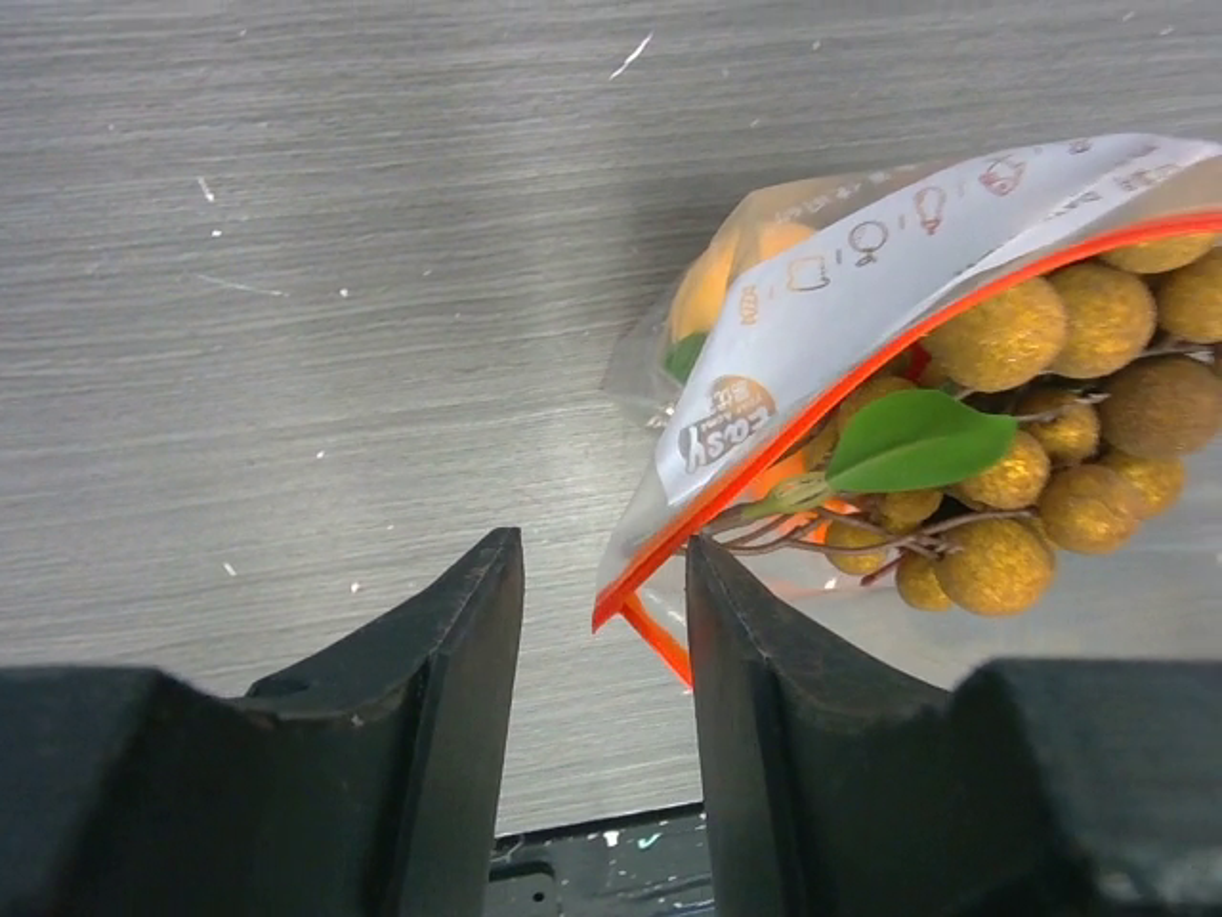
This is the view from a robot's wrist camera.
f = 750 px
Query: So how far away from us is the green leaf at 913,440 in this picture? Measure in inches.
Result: about 6.7 in
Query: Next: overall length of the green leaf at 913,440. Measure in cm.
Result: about 3.7 cm
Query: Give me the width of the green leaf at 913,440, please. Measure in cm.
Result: about 2.2 cm
